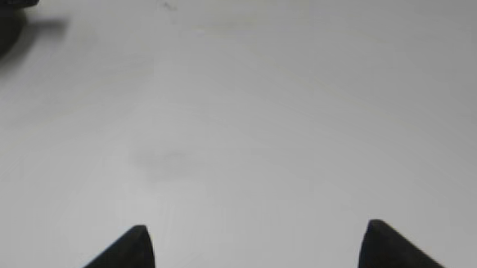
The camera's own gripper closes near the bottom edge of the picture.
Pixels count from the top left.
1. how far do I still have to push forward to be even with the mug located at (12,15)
0.283 metres.
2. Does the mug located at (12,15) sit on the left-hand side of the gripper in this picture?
Yes.
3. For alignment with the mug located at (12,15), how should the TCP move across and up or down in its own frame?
Left 0.210 metres / up 0.052 metres.
